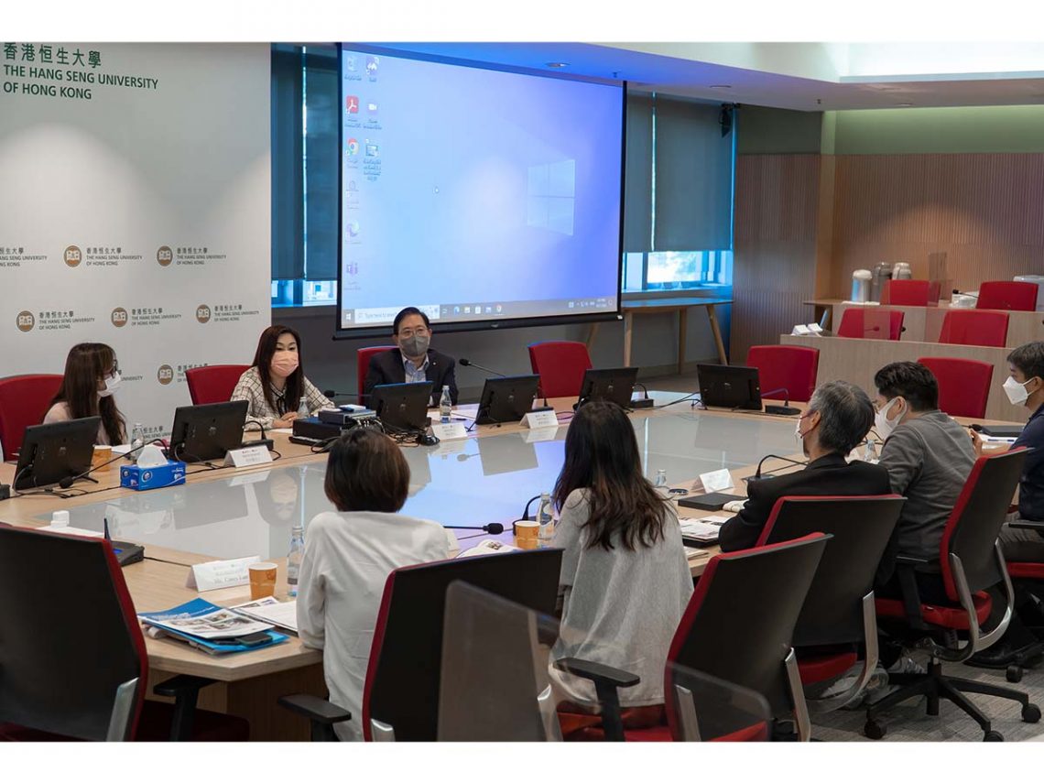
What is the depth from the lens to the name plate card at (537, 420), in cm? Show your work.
Opposite edges: (521, 422), (557, 418)
Real size across the view ≈ 18.3 cm
Size in pixels = √((557 − 521)² + (422 − 418)²) = 36 px
Focal length ≈ 1210 px
Distance = focal length × real size ÷ size in pixels = 1210 × 18.3 ÷ 36 = 615.1 cm
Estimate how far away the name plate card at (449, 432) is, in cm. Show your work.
Opposite edges: (433, 432), (466, 429)
Real size across the view ≈ 15.6 cm
Size in pixels = √((466 − 433)² + (432 − 429)²) = 33 px
Distance = focal length × real size ÷ size in pixels = 1210 × 15.6 ÷ 33 = 572.0 cm
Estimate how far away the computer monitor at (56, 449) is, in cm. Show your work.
Opposite edges: (18, 453), (93, 453)
Real size across the view ≈ 26.6 cm
Size in pixels = 93 − 18 = 75 px
Distance = focal length × real size ÷ size in pixels = 1210 × 26.6 ÷ 75 = 429.1 cm
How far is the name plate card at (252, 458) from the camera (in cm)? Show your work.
Opposite edges: (224, 462), (271, 454)
Real size across the view ≈ 19.3 cm
Size in pixels = √((271 − 224)² + (462 − 454)²) = 48 px
Distance = focal length × real size ÷ size in pixels = 1210 × 19.3 ÷ 48 = 486.5 cm
